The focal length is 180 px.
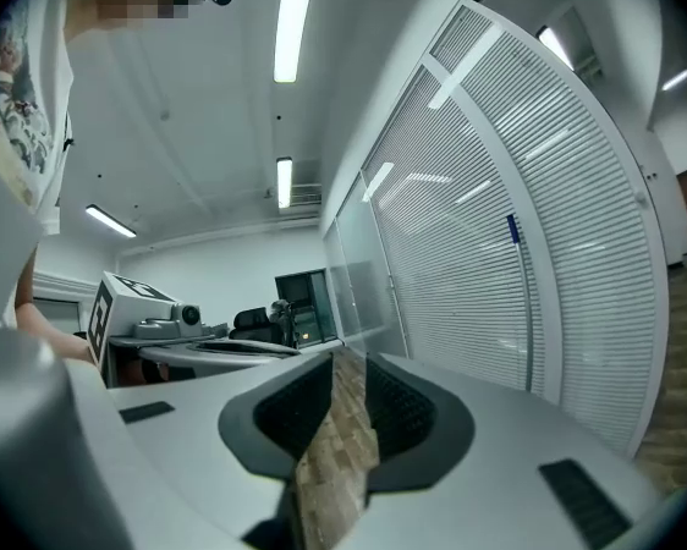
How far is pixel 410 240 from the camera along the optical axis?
4.699 ft

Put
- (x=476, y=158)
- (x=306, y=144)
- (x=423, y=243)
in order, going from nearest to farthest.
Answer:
(x=476, y=158) < (x=423, y=243) < (x=306, y=144)

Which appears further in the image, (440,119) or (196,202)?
(196,202)

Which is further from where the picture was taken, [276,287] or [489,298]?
[276,287]

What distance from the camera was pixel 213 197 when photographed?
329.9cm

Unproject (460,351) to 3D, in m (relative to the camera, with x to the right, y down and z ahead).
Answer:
(0.801, 0.540, 1.102)

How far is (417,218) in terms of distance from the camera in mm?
1298

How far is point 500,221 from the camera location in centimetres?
71.0

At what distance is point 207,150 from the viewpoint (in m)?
2.213

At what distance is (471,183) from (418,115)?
677mm

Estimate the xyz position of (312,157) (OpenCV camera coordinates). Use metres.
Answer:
(-0.653, -2.431, 3.318)

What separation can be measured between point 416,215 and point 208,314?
4616mm

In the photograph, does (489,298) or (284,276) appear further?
(284,276)

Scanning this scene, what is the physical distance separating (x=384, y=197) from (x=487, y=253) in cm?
110.9

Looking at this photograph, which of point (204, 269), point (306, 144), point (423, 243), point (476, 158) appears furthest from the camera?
point (204, 269)

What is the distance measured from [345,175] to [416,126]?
147.6cm

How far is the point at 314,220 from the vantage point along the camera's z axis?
14.215 ft

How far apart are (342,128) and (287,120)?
3.427ft

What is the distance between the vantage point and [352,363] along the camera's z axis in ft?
10.132

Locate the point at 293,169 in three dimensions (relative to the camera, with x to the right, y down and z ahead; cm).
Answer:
(-108.3, -227.9, 352.0)

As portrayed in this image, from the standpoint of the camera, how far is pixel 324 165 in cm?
318.7

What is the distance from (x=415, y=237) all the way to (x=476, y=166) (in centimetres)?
69.8

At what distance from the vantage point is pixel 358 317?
2986mm
